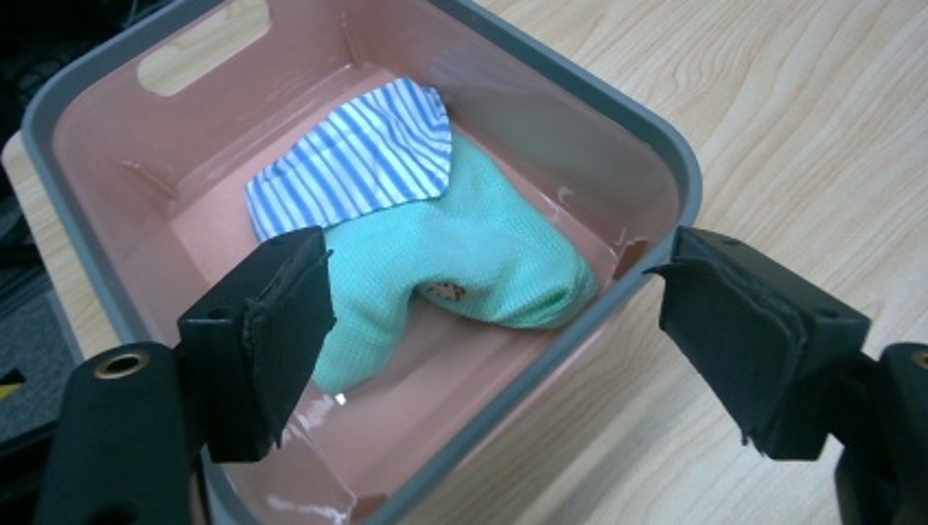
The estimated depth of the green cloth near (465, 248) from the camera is 0.215 m.
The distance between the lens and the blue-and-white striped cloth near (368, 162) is 0.243 m.
